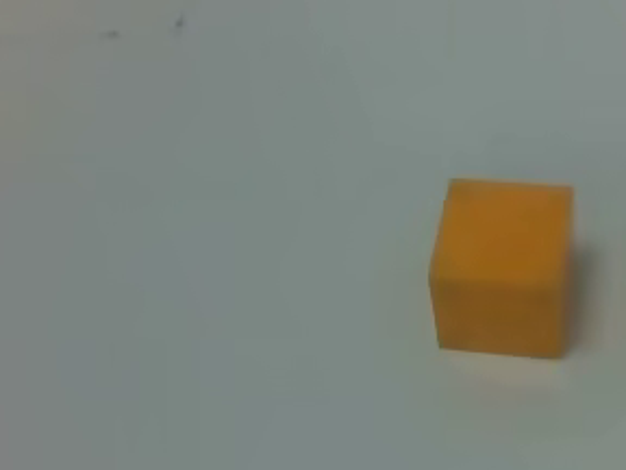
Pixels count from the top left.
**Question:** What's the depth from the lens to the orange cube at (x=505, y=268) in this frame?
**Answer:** ~39 centimetres

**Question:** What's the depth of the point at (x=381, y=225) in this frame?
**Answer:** ~46 centimetres

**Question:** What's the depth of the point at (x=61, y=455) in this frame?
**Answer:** ~42 centimetres

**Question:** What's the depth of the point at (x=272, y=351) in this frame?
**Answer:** ~43 centimetres

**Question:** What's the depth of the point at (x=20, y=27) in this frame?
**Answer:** ~56 centimetres

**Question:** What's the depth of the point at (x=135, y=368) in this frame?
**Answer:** ~44 centimetres

